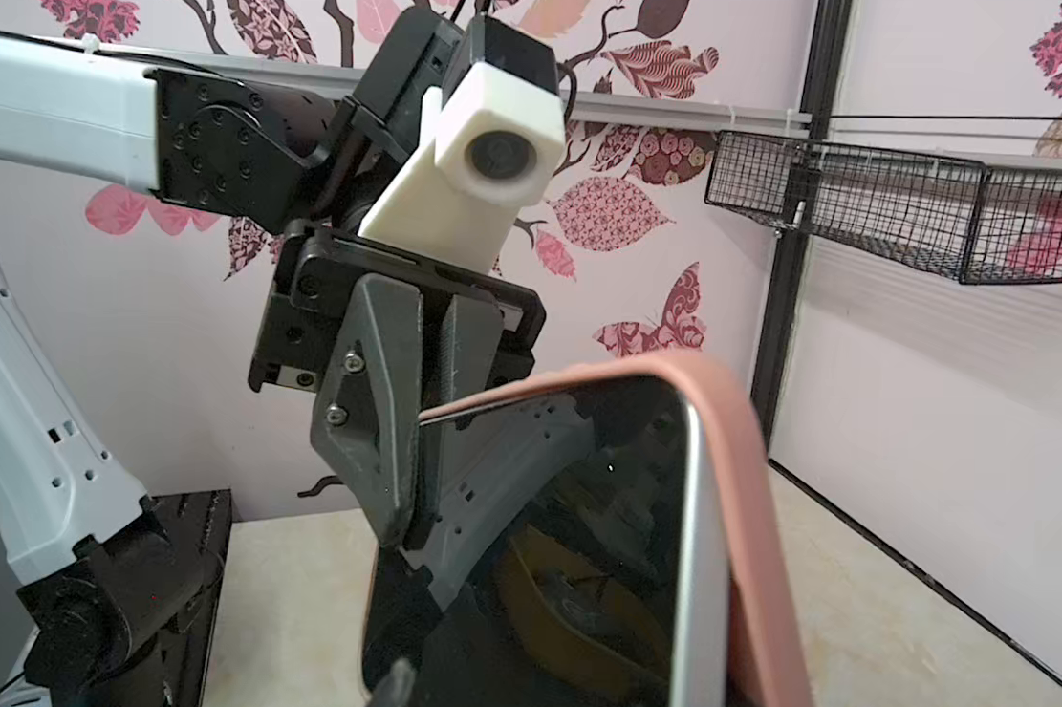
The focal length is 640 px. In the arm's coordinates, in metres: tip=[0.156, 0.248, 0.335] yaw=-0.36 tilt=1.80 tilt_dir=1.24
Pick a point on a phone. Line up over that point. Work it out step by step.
Phone: at (583, 580)
Where the gripper would land: (557, 705)
Error right in the picture ≈ 0.002 m
Error up in the picture ≈ 0.006 m
Picture right, in the arm's axes = (cos(yaw), sin(yaw)) = (cos(-0.36), sin(-0.36)) = (0.936, -0.352)
Picture up, in the arm's axes = (-sin(yaw), cos(yaw)) = (0.352, 0.936)
Move = error right × picture right + error up × picture up = 0.002 × (0.936, -0.352) + 0.006 × (0.352, 0.936) = (0.004, 0.005) m
New position = tip + move = (0.156, 0.248) + (0.004, 0.005) = (0.160, 0.253) m
Length of the move = √(0.004² + 0.005²) = 0.006 m
Lined up before moving (within 0.02 m)? 0.006 < 0.02, so yes
